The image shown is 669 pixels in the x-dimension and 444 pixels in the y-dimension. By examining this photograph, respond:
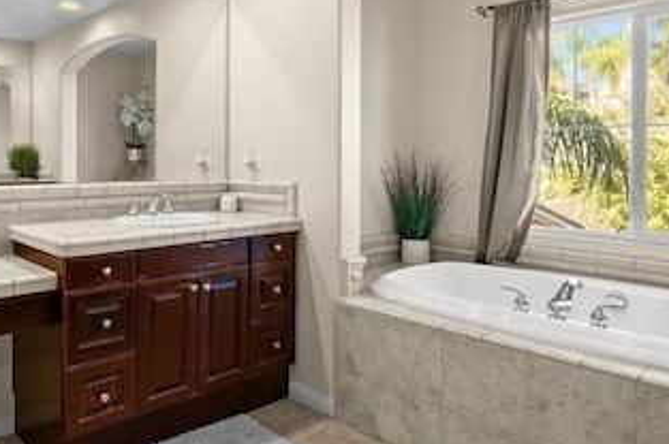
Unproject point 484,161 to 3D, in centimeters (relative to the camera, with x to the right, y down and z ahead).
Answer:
(86, -39, 375)

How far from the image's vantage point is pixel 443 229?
13.1ft

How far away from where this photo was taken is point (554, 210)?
3.81 m

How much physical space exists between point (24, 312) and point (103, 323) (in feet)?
1.06

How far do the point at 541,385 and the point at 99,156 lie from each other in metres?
2.23

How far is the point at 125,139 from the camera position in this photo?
300cm

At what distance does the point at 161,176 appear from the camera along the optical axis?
315 centimetres

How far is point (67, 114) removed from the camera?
272 cm

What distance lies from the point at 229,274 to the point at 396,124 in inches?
70.2

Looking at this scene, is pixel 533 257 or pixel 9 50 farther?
pixel 533 257

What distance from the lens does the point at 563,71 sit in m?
3.71

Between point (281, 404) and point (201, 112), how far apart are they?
5.50 feet

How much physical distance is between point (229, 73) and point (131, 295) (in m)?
1.57

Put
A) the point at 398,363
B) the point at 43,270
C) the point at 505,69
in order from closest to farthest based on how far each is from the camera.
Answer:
the point at 43,270, the point at 398,363, the point at 505,69

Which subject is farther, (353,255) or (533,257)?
(533,257)

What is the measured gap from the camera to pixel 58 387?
2154 millimetres

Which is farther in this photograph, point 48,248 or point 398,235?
point 398,235

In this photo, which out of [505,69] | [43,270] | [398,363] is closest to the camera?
[43,270]

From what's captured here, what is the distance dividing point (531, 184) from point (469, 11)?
3.79 ft

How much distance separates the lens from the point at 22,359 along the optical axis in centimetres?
238

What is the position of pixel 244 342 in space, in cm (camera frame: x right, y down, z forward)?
(-46, 58, 283)

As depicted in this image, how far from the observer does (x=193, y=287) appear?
8.40 ft

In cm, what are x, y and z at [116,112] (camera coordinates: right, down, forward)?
(-120, -61, 295)
